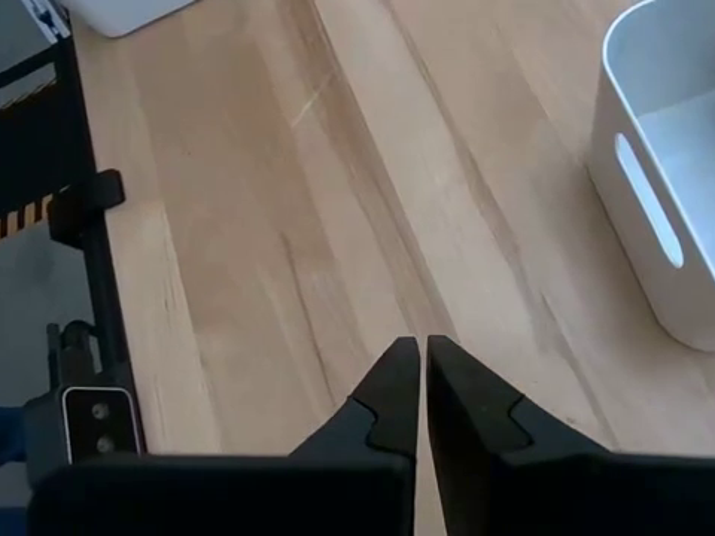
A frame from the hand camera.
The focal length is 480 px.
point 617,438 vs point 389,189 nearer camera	point 617,438
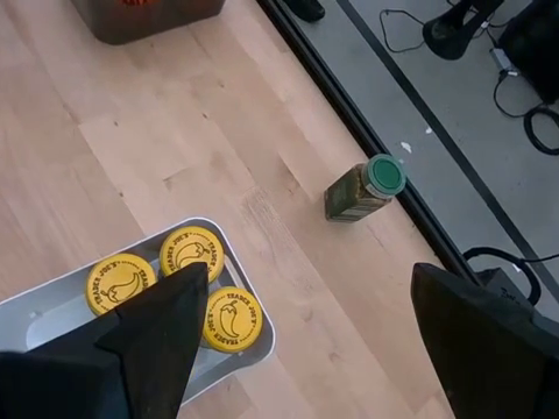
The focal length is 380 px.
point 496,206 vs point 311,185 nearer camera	point 311,185
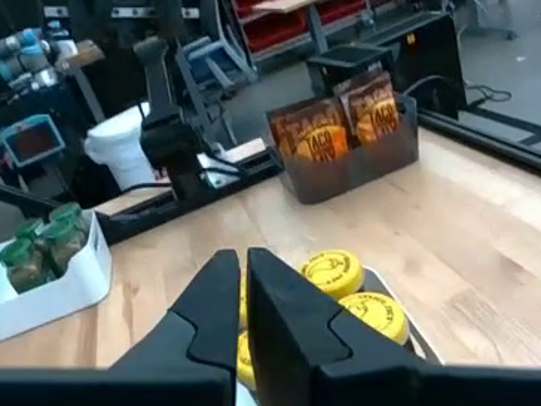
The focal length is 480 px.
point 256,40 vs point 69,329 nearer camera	point 69,329
